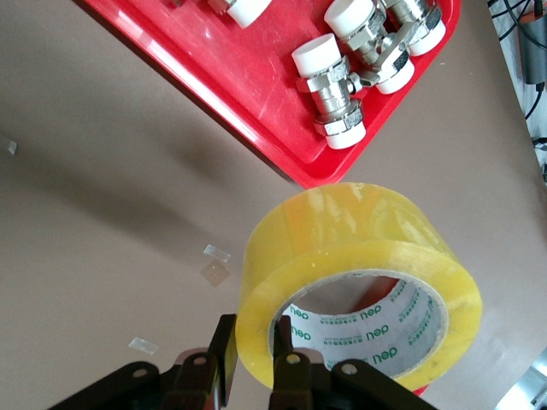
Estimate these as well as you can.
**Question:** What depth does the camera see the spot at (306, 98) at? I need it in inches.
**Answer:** 13.5 in.

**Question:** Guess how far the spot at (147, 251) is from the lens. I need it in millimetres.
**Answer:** 331 mm.

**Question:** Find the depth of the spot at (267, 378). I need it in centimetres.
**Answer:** 15.7 cm.

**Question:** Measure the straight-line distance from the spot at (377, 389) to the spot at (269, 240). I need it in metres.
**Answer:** 0.066 m.

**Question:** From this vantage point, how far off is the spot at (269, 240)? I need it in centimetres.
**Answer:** 13.9 cm.

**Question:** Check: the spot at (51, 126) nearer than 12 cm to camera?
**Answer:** No.

